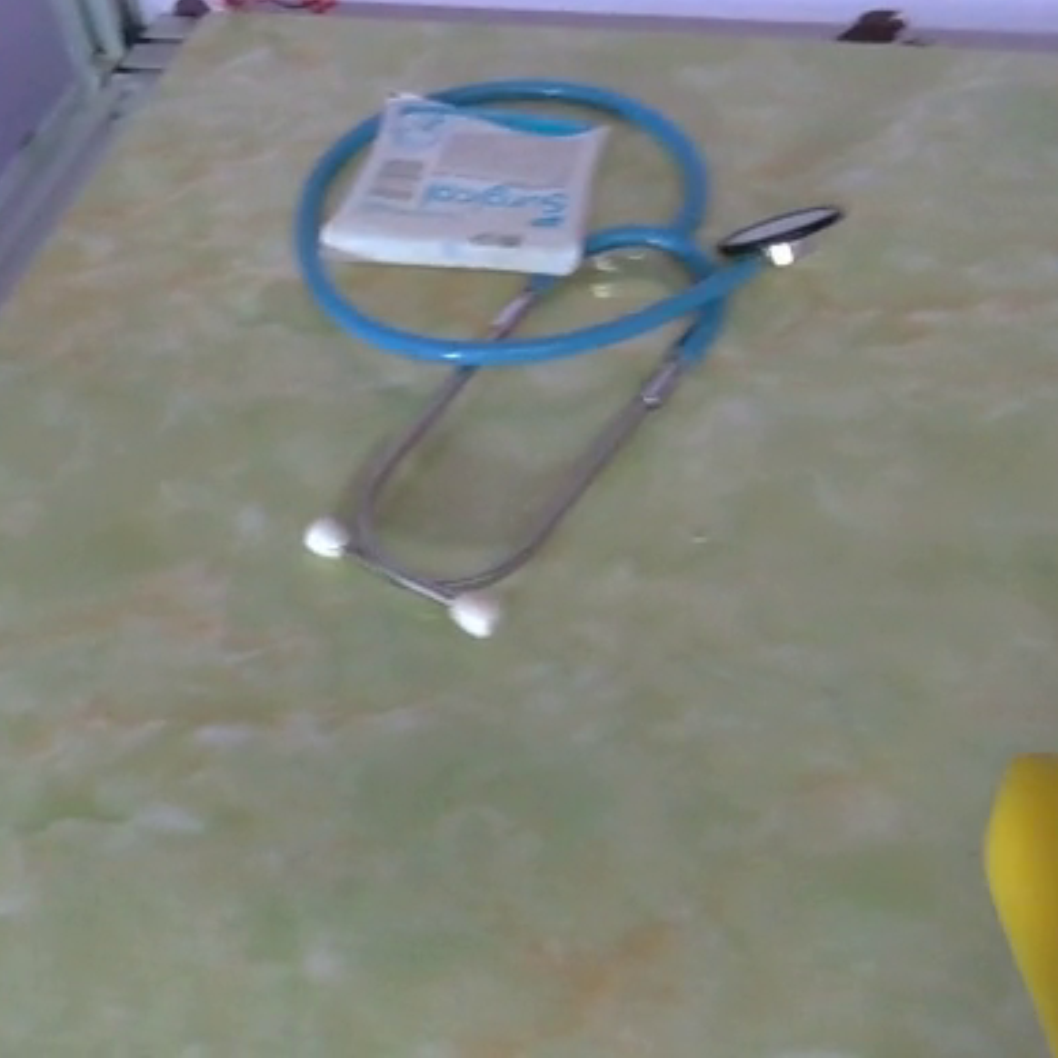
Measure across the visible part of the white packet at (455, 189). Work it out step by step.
True span ≈ 9.5 cm
Edges: (356, 173), (588, 211)
Apparent span = sqrt((588 - 356)^2 + (211 - 173)^2) = 235 px
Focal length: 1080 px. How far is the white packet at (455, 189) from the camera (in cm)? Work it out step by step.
Distance = focal length * true span / apparent span = 1080 * 9.5 / 235 = 43.7 cm
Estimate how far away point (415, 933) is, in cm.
25.5
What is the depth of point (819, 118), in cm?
46.3
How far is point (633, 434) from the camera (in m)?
0.353
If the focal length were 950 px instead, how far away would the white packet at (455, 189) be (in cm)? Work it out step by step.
Distance = focal length * true span / apparent span = 950 * 9.5 / 235 = 38.4 cm
